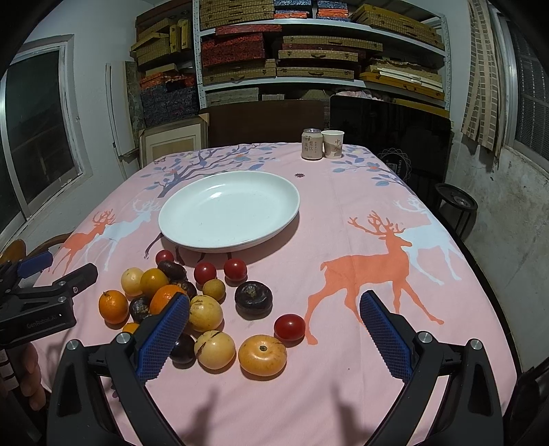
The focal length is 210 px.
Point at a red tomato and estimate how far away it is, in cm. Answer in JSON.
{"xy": [288, 326], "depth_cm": 19.2}
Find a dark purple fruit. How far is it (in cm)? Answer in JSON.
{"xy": [182, 353], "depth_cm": 16.9}
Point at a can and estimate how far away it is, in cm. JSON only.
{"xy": [311, 137], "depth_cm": 57.2}
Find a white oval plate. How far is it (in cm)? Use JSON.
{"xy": [229, 211], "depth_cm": 39.0}
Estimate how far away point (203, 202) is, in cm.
42.0
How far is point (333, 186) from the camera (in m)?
0.470
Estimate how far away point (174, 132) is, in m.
1.351
